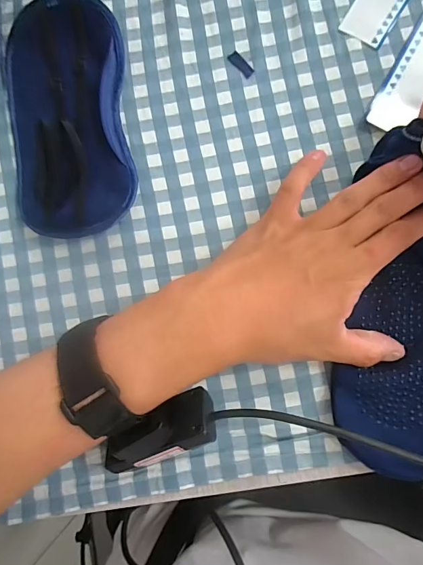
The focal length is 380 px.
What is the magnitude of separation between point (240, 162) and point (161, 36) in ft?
0.385

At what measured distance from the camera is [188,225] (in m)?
0.278

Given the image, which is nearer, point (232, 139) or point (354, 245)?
point (354, 245)

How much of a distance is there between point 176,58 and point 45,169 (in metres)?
0.130

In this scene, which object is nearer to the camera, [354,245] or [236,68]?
[354,245]

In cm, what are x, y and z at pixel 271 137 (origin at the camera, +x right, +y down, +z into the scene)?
(4.4, -10.7, 27.9)

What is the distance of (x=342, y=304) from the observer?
223 millimetres

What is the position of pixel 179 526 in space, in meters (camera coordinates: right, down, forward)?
(-0.033, 0.252, 0.387)

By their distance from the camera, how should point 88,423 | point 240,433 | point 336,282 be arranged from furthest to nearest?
1. point 240,433
2. point 336,282
3. point 88,423

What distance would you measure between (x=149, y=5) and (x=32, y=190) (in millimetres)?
171

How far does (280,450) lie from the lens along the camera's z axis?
253 mm

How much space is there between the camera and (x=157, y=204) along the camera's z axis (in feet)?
0.921

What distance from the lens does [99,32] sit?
0.277 meters

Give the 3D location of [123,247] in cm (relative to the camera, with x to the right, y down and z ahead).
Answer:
(-6.5, -2.6, 28.0)

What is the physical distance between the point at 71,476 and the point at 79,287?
0.435 feet

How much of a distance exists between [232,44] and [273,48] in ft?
0.101

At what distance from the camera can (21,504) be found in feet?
0.850

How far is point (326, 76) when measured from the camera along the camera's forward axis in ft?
0.923

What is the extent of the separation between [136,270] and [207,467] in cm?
14.6

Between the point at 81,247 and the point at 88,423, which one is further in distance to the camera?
the point at 81,247

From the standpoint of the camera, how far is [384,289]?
0.839ft

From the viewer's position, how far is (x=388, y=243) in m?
0.233

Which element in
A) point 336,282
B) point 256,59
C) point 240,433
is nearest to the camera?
point 336,282
